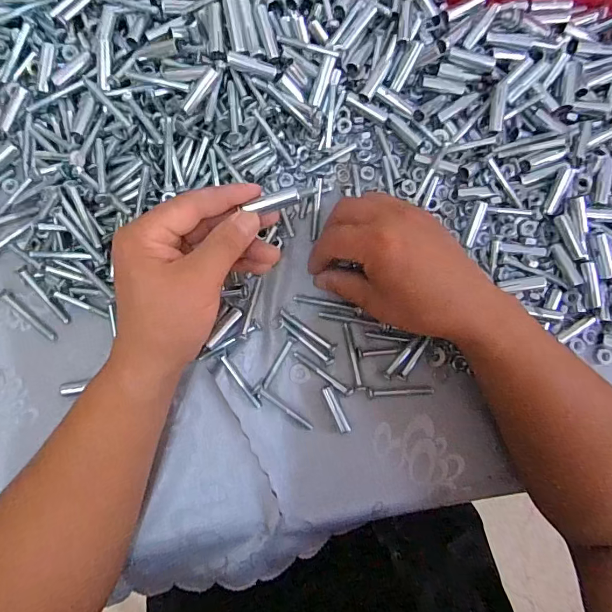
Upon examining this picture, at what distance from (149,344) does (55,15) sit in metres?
0.301

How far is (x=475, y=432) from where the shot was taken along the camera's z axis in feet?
1.161

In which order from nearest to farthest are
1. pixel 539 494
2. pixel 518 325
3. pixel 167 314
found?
pixel 167 314
pixel 518 325
pixel 539 494

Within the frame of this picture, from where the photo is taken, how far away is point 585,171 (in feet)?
1.191

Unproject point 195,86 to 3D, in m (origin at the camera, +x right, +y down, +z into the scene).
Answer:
(-0.088, -0.173, 0.341)

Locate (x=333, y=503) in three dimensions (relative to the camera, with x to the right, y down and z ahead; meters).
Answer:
(0.022, 0.156, 0.338)

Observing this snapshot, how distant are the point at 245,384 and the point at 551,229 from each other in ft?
0.942

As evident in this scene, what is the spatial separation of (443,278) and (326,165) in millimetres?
155

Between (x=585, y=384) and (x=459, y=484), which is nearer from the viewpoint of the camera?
(x=585, y=384)

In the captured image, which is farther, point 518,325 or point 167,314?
point 518,325

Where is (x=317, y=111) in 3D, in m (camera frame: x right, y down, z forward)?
(0.010, -0.160, 0.357)

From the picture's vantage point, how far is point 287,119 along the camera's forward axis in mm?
365

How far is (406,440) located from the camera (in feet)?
1.146

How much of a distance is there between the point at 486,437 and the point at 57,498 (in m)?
0.314

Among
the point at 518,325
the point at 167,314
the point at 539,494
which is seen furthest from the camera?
the point at 539,494

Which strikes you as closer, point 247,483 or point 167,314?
point 167,314

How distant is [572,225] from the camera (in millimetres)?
360

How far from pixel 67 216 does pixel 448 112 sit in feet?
1.089

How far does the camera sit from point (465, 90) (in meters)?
0.386

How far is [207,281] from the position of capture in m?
0.261

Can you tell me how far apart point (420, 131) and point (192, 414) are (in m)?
0.306

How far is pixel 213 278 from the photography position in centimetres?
26.4

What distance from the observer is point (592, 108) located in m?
0.370
